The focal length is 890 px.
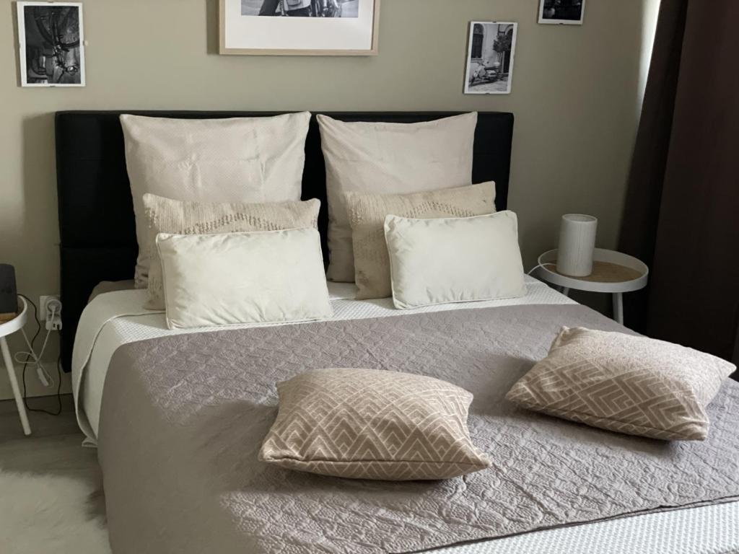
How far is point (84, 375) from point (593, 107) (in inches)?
84.3

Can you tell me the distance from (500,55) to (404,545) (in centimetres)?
217

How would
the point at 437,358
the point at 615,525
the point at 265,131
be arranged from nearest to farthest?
1. the point at 615,525
2. the point at 437,358
3. the point at 265,131

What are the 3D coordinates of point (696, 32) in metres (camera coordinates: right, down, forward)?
(1.16, -0.87, 3.16)

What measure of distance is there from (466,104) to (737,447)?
5.76ft

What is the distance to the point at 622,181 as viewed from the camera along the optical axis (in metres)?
3.63

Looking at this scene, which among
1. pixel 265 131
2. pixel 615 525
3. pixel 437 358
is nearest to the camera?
pixel 615 525

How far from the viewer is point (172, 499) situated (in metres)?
1.80

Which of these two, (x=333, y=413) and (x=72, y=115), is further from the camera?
(x=72, y=115)

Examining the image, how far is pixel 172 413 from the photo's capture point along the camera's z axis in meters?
2.04

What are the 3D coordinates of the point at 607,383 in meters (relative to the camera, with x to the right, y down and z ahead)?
(0.53, 0.24, 2.01)

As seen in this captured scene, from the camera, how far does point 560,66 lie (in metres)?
3.38

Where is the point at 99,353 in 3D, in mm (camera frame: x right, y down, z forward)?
(-773, 220, 2555)

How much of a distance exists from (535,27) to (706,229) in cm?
96

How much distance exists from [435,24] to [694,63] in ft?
3.07

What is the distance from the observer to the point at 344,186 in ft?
9.68

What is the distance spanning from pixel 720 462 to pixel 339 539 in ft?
2.82

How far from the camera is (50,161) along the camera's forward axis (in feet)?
9.43

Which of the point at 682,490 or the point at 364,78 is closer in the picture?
the point at 682,490

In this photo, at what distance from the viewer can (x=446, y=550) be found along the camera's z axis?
160cm

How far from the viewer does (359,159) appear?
9.68 ft

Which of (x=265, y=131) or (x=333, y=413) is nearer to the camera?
(x=333, y=413)

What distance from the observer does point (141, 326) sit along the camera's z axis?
2.53 metres
